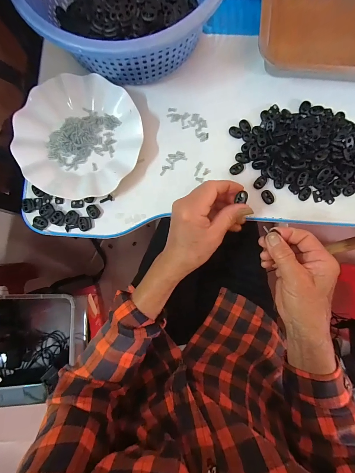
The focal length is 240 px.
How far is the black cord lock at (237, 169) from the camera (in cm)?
35.2
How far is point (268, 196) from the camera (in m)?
0.35
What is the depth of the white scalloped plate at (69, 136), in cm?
34.9
